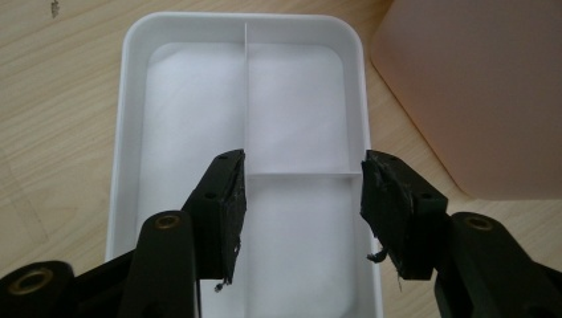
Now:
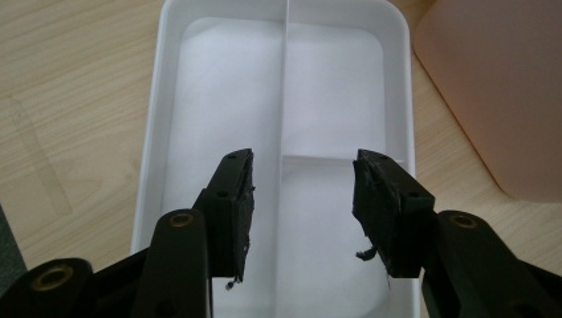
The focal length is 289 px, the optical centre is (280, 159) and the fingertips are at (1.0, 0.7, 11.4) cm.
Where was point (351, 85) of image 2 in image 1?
[313, 101]
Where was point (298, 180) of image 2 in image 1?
[267, 197]
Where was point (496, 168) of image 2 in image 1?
[455, 171]
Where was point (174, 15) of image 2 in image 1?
[138, 42]
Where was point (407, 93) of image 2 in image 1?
[363, 106]
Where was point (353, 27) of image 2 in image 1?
[312, 44]
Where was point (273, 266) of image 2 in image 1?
[247, 278]
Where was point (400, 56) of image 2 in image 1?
[356, 70]
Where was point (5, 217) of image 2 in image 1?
out of view
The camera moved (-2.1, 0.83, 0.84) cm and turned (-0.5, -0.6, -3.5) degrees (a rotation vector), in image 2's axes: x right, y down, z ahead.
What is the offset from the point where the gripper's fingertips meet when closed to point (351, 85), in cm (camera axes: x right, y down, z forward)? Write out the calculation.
In image 1: (313, 101)
Lens distortion: small
With the camera's turn undone = (313, 101) rotated by (0.5, 0.6, 3.5) degrees = (320, 101)
Parallax in x = 320 - 351 = -31 px
Pixels from centre = 320 - 280 = 40 px
Depth = (focal length · move right - pixels from centre · move ahead) / parallax = (289 · (-2.1) - 40 · 0.84) / (-31) = (-606.9 - 33.6) / (-31) = -640.5 / (-31) = 20.7 cm
Right of the camera = (x - centre x) · depth / focal length = (351 - 280) · 20.7 / 289 = 5.1 cm
Down from the camera = (y - centre y) · depth / focal length = (85 - 159) · 20.7 / 289 = -5.3 cm
Offset = (right, down, depth) - fingertips = (5.1, -5.3, 20.7) - (1.0, 0.7, 11.4) = (4.1, -6.0, 9.3) cm
Would closing now pinch that exact spot? no
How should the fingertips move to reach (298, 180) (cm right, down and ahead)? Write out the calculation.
In image 1: (267, 197)
Lens distortion: small
With the camera's turn undone = (267, 197) rotated by (0.5, 0.6, 3.5) degrees = (268, 194)
Parallax in x = 268 - 298 = -30 px
Pixels from centre = 268 - 280 = -12 px
Depth = (focal length · move right - pixels from centre · move ahead) / parallax = (289 · (-2.1) - (-12) · 0.84) / (-30) = (-606.9 - (-10.08)) / (-30) = -596.82 / (-30) = 19.9 cm
Right of the camera = (x - centre x) · depth / focal length = (298 - 280) · 19.9 / 289 = 1.2 cm
Down from the camera = (y - centre y) · depth / focal length = (180 - 159) · 19.9 / 289 = 1.4 cm
Offset = (right, down, depth) - fingertips = (1.2, 1.4, 19.9) - (1.0, 0.7, 11.4) = (0.2, 0.7, 8.5) cm
Would closing now pinch that exact spot? no
